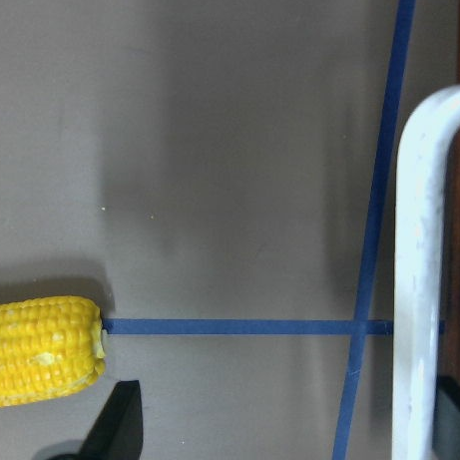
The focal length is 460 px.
In the gripper's forward direction, the gap from the tips to the corn measures 0.056 metres.
With respect to the gripper tips, the lateral displacement of the corn is 0.113 metres left.
The lateral and vertical move bringing the gripper in line with the white bent-bar handle is 0.033 metres right and 0.086 metres up.
